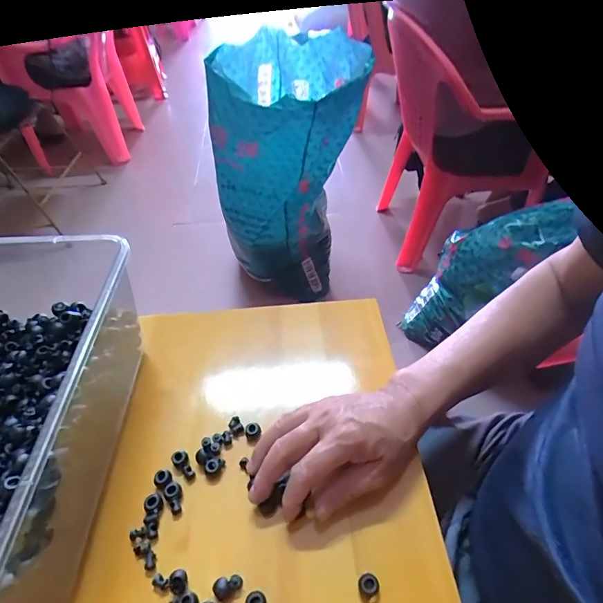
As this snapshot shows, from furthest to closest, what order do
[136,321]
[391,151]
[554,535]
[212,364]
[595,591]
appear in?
[391,151], [212,364], [136,321], [554,535], [595,591]

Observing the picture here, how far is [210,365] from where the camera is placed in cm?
53.3

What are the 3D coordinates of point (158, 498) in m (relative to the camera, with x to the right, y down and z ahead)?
(-0.123, 0.170, 0.353)

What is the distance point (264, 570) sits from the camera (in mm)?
327

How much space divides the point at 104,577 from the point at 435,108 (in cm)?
102.8

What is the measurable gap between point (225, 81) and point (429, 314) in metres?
0.687

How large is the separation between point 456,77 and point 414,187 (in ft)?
2.167

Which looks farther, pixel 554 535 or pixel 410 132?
pixel 410 132

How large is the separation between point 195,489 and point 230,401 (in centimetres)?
18.6

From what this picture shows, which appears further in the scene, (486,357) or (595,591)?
(486,357)

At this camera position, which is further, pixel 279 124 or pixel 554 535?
pixel 279 124

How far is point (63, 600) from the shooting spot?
0.309 m

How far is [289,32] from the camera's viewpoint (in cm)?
88.4

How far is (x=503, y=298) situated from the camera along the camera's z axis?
0.414 meters

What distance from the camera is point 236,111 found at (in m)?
0.827

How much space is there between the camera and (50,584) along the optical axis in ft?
1.026

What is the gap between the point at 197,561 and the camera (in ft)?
1.079

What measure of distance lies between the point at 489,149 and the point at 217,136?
63.6 cm

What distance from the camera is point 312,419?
34.8 centimetres

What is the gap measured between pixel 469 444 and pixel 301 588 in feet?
0.799

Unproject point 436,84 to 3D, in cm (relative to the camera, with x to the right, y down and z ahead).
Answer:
(29.9, -47.9, 90.3)

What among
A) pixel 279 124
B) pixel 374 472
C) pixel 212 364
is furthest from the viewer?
pixel 279 124

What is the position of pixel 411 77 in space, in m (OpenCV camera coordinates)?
(0.250, -0.507, 0.927)
